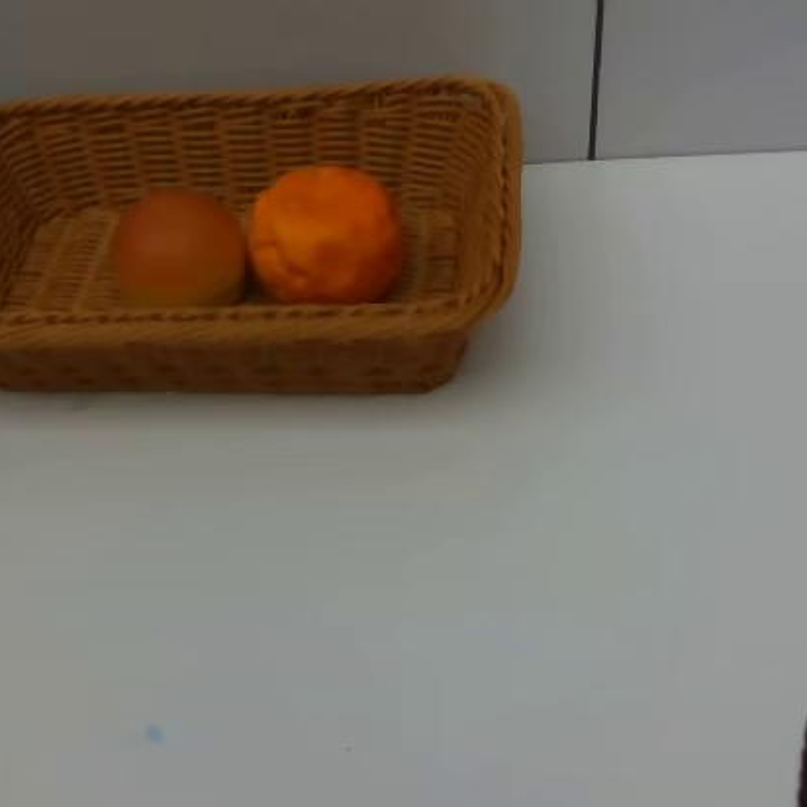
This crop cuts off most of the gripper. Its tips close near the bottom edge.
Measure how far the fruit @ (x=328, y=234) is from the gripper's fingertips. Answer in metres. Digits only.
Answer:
0.441
